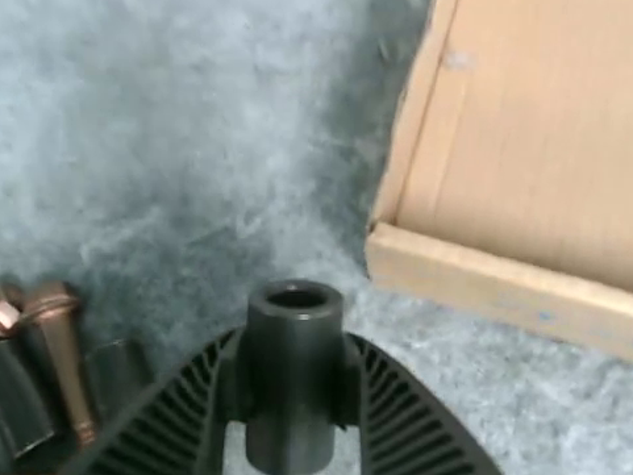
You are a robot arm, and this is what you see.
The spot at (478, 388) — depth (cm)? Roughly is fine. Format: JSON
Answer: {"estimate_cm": 17}
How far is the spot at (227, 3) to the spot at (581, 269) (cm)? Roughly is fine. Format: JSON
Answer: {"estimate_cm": 15}
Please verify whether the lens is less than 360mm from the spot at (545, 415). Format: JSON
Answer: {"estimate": true}
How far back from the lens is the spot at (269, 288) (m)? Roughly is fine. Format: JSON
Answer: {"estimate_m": 0.12}
